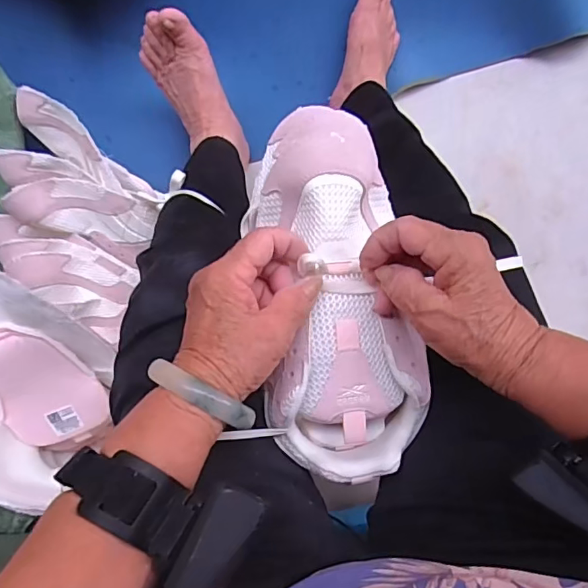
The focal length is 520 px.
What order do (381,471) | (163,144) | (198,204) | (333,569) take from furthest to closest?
(163,144)
(198,204)
(381,471)
(333,569)

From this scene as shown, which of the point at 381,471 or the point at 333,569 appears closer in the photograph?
the point at 333,569

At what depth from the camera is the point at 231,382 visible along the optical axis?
0.280 metres

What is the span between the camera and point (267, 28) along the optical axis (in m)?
0.734

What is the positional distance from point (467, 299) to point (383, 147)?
314 mm

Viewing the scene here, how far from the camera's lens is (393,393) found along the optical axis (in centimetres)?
34.6

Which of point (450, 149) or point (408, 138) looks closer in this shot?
point (408, 138)

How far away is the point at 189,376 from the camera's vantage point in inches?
11.00

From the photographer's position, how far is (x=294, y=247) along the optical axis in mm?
329

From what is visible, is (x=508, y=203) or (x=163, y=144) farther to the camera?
(x=163, y=144)

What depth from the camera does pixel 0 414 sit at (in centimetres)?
45.2

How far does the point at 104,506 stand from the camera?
242 millimetres

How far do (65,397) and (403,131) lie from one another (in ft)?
1.492

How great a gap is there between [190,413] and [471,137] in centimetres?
62.5

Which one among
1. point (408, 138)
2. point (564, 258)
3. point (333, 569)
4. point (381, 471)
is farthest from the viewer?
point (564, 258)

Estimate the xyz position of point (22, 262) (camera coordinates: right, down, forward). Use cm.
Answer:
(-29.0, -3.2, 57.3)

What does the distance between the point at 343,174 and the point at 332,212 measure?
2.6cm

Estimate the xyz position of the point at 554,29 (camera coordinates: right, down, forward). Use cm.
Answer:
(35.6, -35.9, 71.2)

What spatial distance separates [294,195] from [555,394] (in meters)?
0.203

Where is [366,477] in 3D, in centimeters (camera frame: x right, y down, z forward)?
(5.1, 12.9, 35.2)

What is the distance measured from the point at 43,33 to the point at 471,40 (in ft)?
1.831

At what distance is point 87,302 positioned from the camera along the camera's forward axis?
0.589 metres

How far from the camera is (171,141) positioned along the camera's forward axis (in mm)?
819
